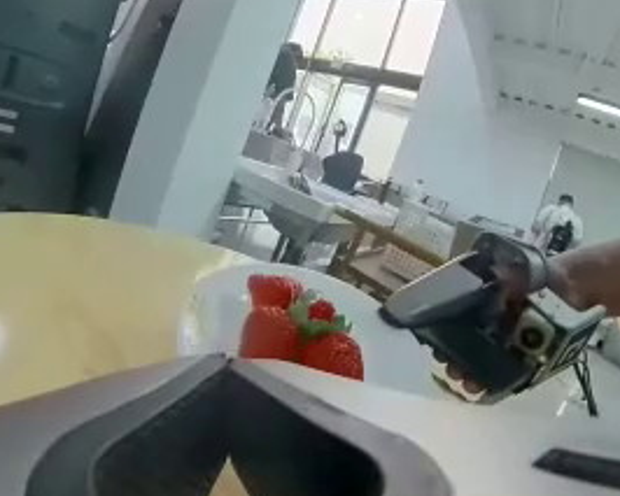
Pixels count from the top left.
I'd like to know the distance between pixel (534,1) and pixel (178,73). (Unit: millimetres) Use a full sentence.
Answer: The direct distance between pixel (534,1) and pixel (178,73) works out to 3148 mm.
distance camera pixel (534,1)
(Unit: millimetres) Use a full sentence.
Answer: Pixel (534,1) appears at a camera distance of 2322 mm.
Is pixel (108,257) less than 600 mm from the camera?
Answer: yes
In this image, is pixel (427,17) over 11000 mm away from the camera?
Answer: no
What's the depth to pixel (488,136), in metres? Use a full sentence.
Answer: In camera coordinates, pixel (488,136) has a depth of 4.865 m.
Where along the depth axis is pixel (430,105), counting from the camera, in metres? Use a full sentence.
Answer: Measured from the camera, pixel (430,105) is 5.170 m away.
